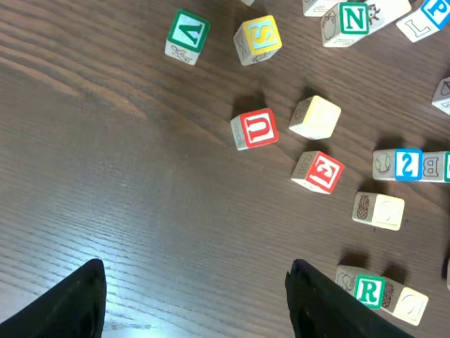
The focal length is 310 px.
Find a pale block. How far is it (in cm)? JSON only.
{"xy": [345, 20], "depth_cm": 27.5}
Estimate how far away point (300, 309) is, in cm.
8.5
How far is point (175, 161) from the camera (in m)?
0.284
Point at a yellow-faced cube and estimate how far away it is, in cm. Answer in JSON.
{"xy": [258, 41], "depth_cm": 26.3}
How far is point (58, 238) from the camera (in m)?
0.269
